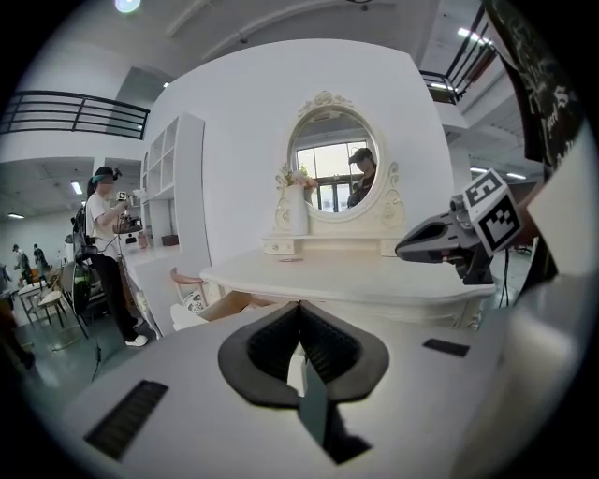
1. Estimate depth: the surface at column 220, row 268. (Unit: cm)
51.9 centimetres.
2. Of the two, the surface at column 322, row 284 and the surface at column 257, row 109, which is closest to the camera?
The surface at column 322, row 284.
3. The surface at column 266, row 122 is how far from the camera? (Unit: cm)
74.8 centimetres.
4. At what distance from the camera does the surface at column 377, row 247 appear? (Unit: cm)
56.6 centimetres.
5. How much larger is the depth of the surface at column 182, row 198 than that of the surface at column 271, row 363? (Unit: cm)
80.0 centimetres.
